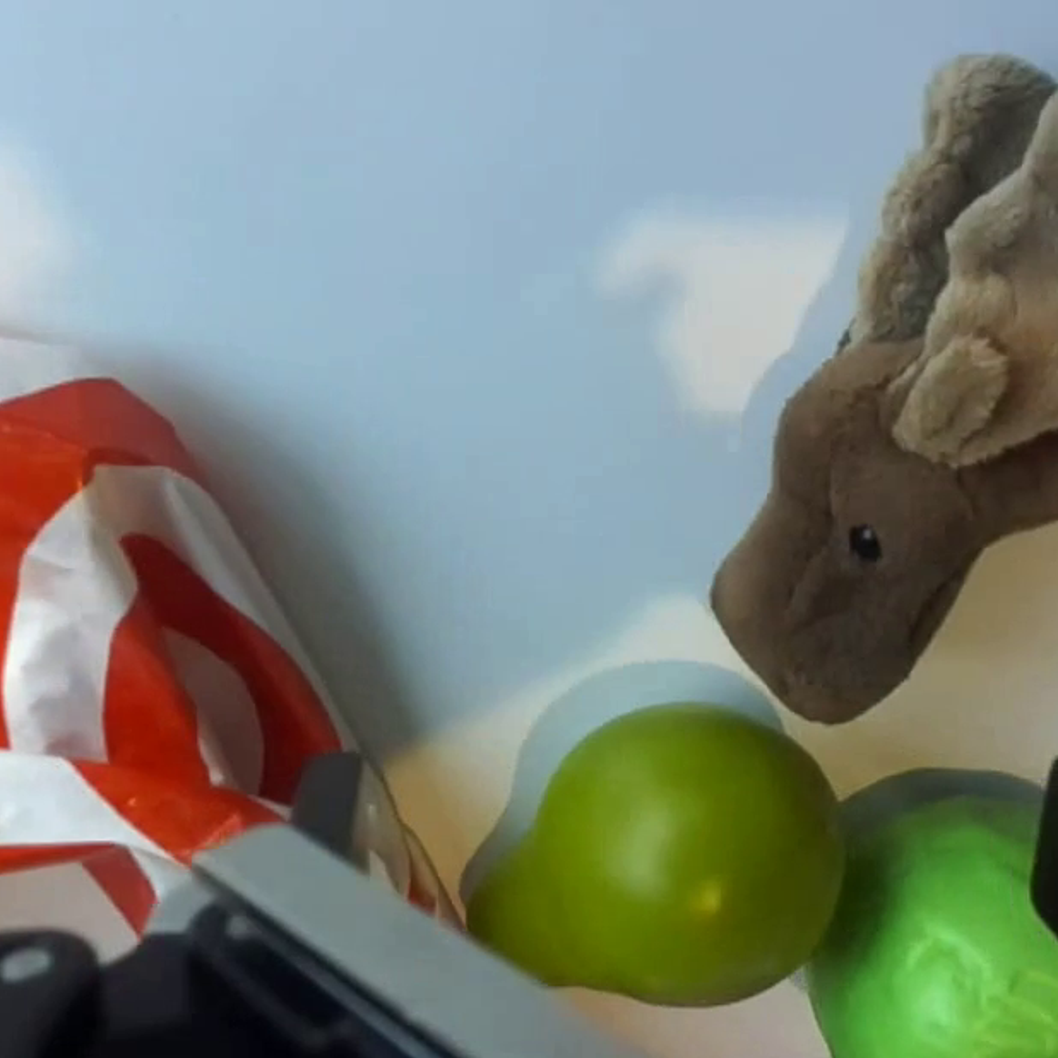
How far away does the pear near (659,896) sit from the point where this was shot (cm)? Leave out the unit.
24.1
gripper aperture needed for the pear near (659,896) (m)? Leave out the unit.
0.061
